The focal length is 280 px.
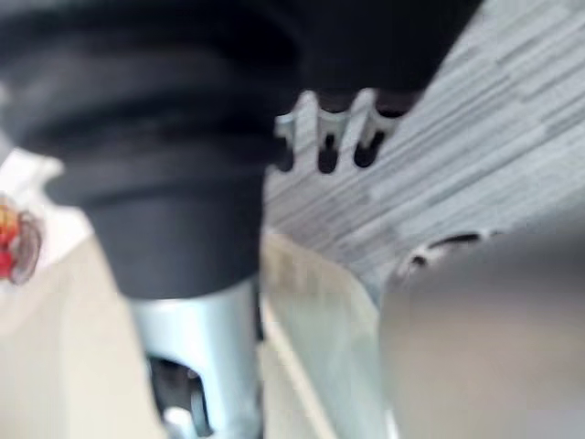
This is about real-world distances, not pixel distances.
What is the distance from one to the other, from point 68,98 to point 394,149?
0.61 meters

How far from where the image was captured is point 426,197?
1.734 feet

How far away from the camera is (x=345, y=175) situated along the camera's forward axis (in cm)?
61.1

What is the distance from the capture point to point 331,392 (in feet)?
0.65

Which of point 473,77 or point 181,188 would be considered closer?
point 181,188

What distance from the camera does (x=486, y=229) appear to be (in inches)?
18.68

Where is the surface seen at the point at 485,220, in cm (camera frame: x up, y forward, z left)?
(1.6, 47.8, -34.9)

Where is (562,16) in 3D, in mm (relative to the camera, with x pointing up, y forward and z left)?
(397, 486, -518)

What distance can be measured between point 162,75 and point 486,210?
576mm

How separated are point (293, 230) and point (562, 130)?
51.2 centimetres

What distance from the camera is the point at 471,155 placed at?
510mm

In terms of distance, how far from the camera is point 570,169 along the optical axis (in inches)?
17.31

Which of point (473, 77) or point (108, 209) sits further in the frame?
point (473, 77)

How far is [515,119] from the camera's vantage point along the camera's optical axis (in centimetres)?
49.0

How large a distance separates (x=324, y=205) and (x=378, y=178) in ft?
0.41

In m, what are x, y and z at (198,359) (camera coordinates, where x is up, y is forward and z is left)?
(-0.025, 0.053, 0.017)

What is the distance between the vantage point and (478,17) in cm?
55.6

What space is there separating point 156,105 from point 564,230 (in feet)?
0.22

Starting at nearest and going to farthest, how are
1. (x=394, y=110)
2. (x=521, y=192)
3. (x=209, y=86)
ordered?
(x=209, y=86) < (x=394, y=110) < (x=521, y=192)

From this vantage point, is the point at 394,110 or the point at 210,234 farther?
the point at 394,110

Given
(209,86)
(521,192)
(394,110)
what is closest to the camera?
(209,86)

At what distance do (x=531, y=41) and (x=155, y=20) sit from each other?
74.5 centimetres

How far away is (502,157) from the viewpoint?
1.597 ft
